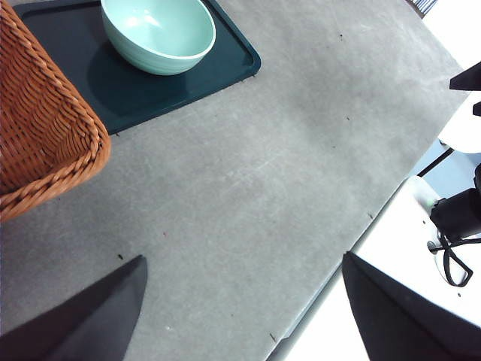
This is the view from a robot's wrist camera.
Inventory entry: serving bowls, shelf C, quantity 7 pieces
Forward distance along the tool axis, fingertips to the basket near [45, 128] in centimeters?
~17.5 cm
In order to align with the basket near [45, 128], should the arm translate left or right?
left
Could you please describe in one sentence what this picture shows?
The picture shows a brown woven basket and a dark teal tray with a pale green bowl on it, resting on a mottled grey surface, with dark, blurred gripper fingers at the lower edge.
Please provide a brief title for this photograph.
Basket, Tray and Bowl on a Grey Surface
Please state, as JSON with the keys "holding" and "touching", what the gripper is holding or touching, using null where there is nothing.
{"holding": null, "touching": null}
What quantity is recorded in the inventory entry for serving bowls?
7 pieces
